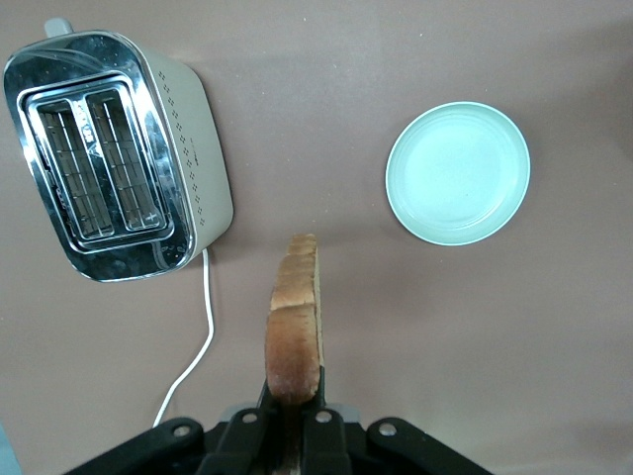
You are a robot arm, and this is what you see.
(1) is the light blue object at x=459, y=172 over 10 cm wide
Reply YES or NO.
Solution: YES
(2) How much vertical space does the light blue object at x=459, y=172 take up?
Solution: 1.6 cm
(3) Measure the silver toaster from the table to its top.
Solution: 18.6 cm
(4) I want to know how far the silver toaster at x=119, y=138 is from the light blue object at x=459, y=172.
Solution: 43.7 cm
